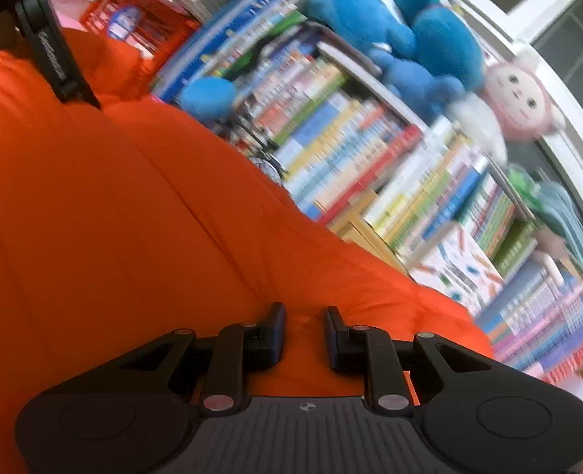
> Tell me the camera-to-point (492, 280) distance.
12.7 inches.
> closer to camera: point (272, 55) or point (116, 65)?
Point (116, 65).
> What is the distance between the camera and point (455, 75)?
13.2 inches.
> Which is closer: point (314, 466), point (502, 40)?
Point (314, 466).
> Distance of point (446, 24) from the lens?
11.8 inches.
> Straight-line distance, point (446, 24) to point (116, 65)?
16.1 inches.
